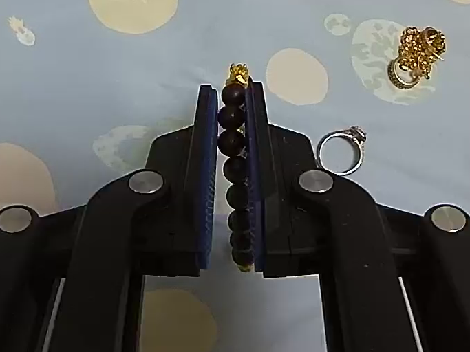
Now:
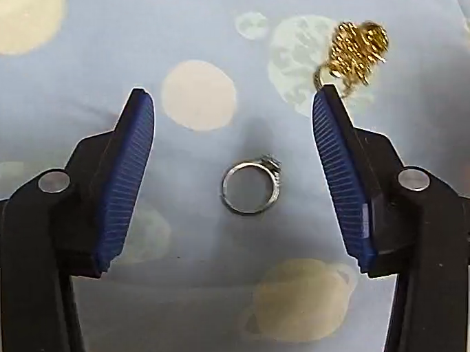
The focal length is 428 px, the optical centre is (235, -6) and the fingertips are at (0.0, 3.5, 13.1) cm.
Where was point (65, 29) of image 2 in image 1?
[180, 14]
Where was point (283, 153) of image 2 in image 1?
[367, 127]
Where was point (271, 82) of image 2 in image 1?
[355, 71]
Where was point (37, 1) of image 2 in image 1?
out of view
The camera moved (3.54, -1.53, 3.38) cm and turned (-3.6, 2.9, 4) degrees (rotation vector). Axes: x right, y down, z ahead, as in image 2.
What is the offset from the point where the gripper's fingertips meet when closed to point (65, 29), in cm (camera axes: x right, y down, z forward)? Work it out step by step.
Same point in image 1: (180, 14)
Lens distortion: too large to triangulate
Depth by eye ≈ 17.0 cm
Right of the camera ≈ -7.2 cm
Down from the camera ≈ 1.5 cm
From the fingertips = (right, down, depth) − fingertips = (-7.2, 1.5, 17.0) − (0.0, 3.5, 13.1) = (-7.2, -2.0, 3.9) cm
Between the fingers? no
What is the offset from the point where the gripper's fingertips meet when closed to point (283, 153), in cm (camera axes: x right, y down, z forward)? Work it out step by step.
Same point in image 1: (367, 127)
Lens distortion: too large to triangulate
Depth by eye ≈ 15.3 cm
Right of the camera ≈ 1.8 cm
Down from the camera ≈ 6.0 cm
From the fingertips = (right, down, depth) − fingertips = (1.8, 6.0, 15.3) − (0.0, 3.5, 13.1) = (1.8, 2.5, 2.2) cm
Between the fingers? no
